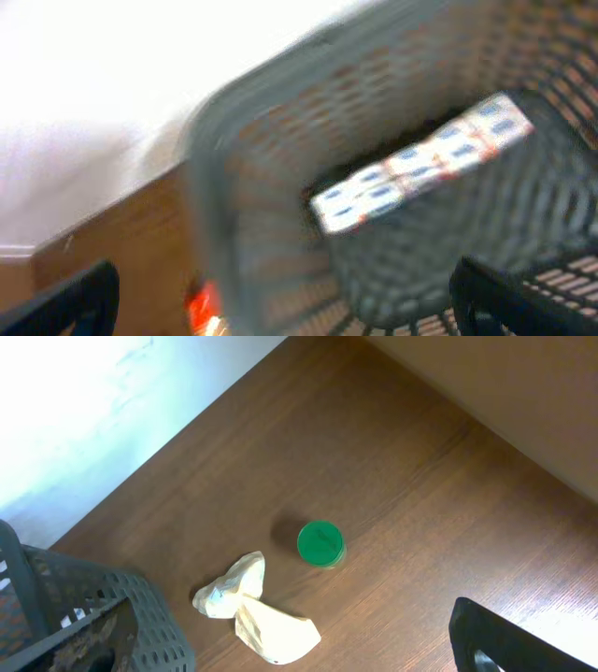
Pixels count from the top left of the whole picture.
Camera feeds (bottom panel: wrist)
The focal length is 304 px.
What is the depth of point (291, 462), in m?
0.573
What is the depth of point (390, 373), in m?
0.579
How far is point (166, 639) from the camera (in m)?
0.458
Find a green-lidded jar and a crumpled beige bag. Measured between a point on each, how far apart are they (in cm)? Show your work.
Green-lidded jar: at (321, 542), depth ≈ 43.6 cm
Crumpled beige bag: at (252, 610), depth ≈ 44.9 cm
Gap in the image plane ≈ 14.5 cm
Depth gap = 44.9 − 43.6 = 1.3 cm
Total distance = √(gap in the image plane² + depth gap²) = √(14.5² + 1.3²) = 14.6 cm
